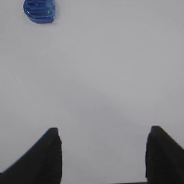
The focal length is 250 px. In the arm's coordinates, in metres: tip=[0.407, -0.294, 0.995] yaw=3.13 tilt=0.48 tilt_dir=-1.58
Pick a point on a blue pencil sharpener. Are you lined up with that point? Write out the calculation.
Blue pencil sharpener: pixel (40, 9)
Where the gripper would land: (100, 108)
Gap right in the image ≈ -0.078 m
Gap up in the image ≈ 0.133 m
Image right, in the arm's axes = (cos(yaw), sin(yaw)) = (cos(3.13), sin(3.13)) = (-1.000, 0.012)
Image up, in the arm's axes = (-sin(yaw), cos(yaw)) = (-0.012, -1.000)
Move = gap right × image right + gap up × image up = -0.078 × (-1.000, 0.012) + 0.133 × (-0.012, -1.000) = (0.076, -0.134) m
New position = tip + move = (0.407, -0.294) + (0.076, -0.134) = (0.483, -0.428) m
Distance to move = √(0.076² + (-0.134)²) = 0.154 m
Lined up (within 0.02 m)? 0.154 ≥ 0.02, so no
